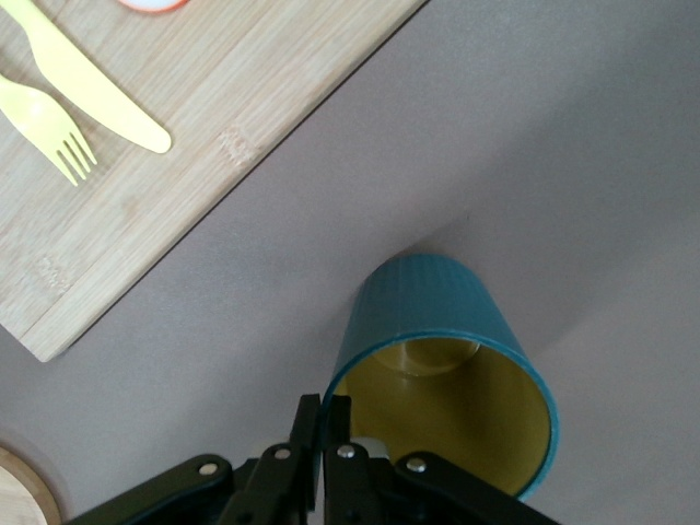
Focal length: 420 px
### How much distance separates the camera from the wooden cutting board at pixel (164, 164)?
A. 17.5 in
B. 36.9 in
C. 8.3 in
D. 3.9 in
C.

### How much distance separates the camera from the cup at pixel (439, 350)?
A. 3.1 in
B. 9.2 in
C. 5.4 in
B.

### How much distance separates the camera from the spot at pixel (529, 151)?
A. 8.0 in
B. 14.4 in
A.

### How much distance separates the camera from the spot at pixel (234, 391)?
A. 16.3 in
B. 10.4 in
B.

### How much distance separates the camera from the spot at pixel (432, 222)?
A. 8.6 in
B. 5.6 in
A.

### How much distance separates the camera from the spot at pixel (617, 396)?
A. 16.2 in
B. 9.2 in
B.

